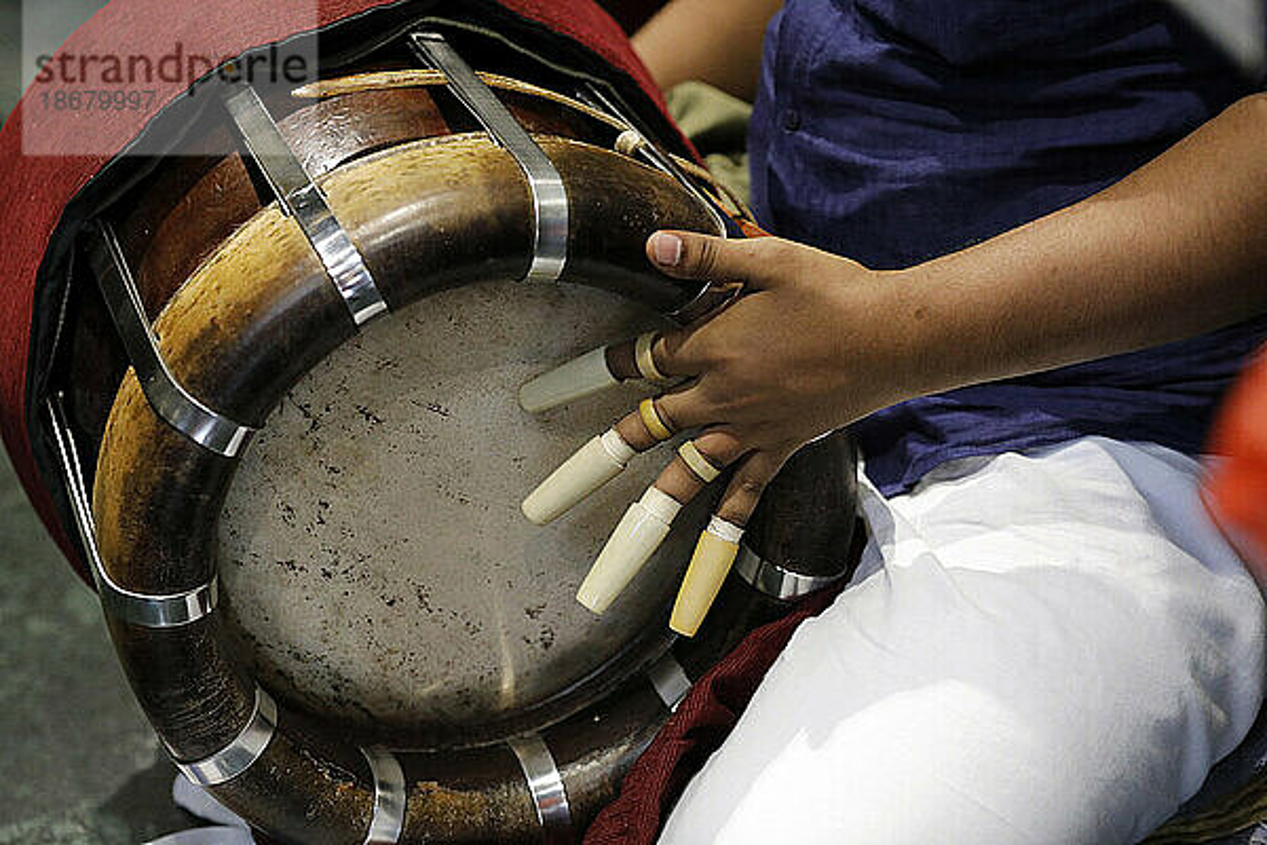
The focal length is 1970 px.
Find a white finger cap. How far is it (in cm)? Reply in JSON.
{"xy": [628, 548], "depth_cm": 87.6}
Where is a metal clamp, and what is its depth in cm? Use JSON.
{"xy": [516, 146], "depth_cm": 85.4}
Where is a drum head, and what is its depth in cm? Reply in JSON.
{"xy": [440, 527], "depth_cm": 93.7}
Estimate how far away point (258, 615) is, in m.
0.935
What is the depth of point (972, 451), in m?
0.957
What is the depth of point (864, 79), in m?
0.997
